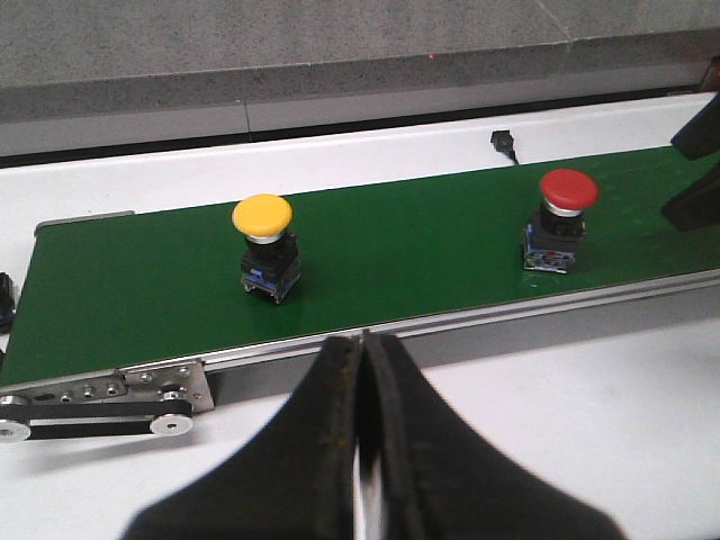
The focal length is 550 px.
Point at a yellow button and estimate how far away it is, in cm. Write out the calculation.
Pixel: (263, 214)
Opposite edges: (232, 215), (291, 215)
Apparent size = 291 − 232 = 59 px
True size ≈ 3.7 cm
Distance = focal length × true size ÷ apparent size = 550 × 3.7 ÷ 59 = 34.5 cm
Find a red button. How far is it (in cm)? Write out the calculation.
Pixel: (568, 188)
Opposite edges: (541, 189), (597, 189)
Apparent size = 597 − 541 = 56 px
True size ≈ 3.7 cm
Distance = focal length × true size ÷ apparent size = 550 × 3.7 ÷ 56 = 36.3 cm
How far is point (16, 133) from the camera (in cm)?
58.7
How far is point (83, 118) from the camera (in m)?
0.588
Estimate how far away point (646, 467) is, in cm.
39.2
